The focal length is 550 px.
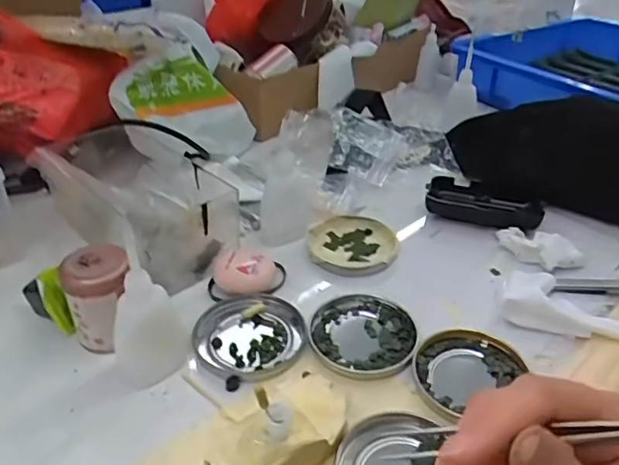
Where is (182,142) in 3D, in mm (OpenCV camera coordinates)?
(-125, -89, 552)

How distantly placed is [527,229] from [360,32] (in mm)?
394

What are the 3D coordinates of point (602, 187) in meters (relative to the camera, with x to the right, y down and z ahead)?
(0.285, -0.044, 0.525)

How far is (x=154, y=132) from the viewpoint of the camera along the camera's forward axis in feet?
1.774

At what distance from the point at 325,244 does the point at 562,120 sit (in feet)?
0.888

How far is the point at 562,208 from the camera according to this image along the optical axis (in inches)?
21.42

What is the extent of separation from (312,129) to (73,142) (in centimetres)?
26.0

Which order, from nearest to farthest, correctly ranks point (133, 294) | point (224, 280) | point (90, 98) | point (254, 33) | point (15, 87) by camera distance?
point (133, 294), point (224, 280), point (15, 87), point (90, 98), point (254, 33)

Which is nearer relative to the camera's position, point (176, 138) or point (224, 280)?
point (224, 280)

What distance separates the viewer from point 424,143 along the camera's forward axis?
2.143 feet

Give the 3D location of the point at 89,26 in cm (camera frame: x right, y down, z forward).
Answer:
(-19.7, -18.4, 50.3)

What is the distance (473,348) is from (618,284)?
158 mm

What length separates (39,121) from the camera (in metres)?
0.510

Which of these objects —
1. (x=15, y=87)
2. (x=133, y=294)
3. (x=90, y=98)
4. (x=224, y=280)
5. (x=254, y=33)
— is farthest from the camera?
(x=254, y=33)

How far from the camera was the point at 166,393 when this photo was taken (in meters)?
0.367

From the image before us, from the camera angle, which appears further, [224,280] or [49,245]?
[49,245]

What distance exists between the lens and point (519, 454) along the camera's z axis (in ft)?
0.579

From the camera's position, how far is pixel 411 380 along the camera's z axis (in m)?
0.371

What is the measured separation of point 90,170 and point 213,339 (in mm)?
263

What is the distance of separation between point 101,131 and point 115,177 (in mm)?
48

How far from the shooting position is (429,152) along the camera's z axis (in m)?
0.637

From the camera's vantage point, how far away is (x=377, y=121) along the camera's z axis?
0.684m

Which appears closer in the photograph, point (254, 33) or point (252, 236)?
point (252, 236)
